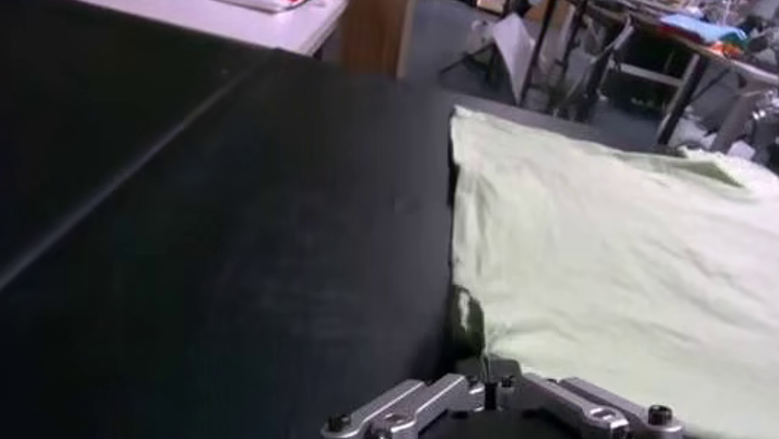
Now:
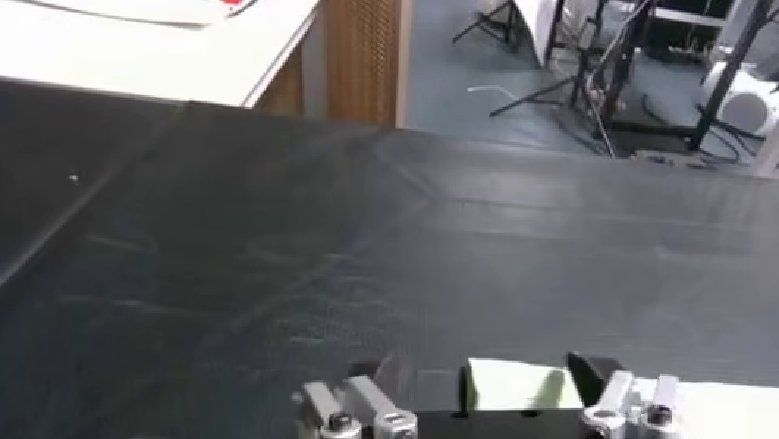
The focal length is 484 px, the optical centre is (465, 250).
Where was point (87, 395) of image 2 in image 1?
[259, 146]
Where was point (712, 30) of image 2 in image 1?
[669, 87]
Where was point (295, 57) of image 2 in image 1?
[321, 51]
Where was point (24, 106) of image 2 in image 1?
[182, 38]
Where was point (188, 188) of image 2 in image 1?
[285, 86]
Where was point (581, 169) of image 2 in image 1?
[513, 115]
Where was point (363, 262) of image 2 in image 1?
[383, 129]
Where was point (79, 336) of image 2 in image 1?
[248, 129]
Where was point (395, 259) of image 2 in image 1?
[401, 130]
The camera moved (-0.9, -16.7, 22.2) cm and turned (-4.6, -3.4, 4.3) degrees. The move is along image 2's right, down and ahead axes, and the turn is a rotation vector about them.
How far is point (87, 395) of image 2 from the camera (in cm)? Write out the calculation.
Same point in image 1: (259, 146)
Lens distortion: small
With the camera's turn undone = (259, 146) rotated by (4.6, 3.4, -4.3) degrees = (280, 122)
Shift in y = 122 − 395 = -273 px
Pixels from centre = 122 − 250 = -128 px
Depth = (focal length × move down − pixels from centre × move ahead) ÷ shift = (484 × (-16.7) − (-128) × 22.2) ÷ (-273) = (-8082.8 − (-2841.6)) ÷ (-273) = -5241.2 ÷ (-273) = 19.2 cm
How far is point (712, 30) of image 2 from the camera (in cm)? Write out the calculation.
Same point in image 1: (669, 87)
Lens distortion: small
With the camera's turn undone = (669, 87) rotated by (4.6, 3.4, -4.3) degrees = (696, 20)
Shift in x = 696 − 712 = -16 px
Pixels from centre = 696 − 465 = 231 px
Depth = (focal length × move right − pixels from centre × move ahead) ÷ shift = (484 × (-0.9) − 231 × 22.2) ÷ (-16) = (-435.6 − 5128.2) ÷ (-16) = -5563.8 ÷ (-16) = 347.7 cm
